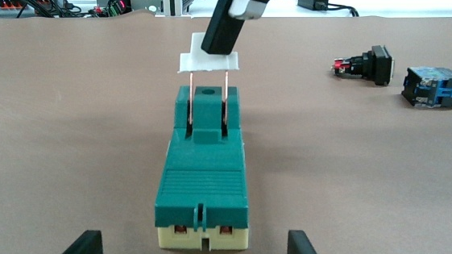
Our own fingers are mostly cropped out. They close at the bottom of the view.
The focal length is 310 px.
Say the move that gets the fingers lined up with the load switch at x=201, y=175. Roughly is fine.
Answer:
0 centimeters right; 4 centimeters up
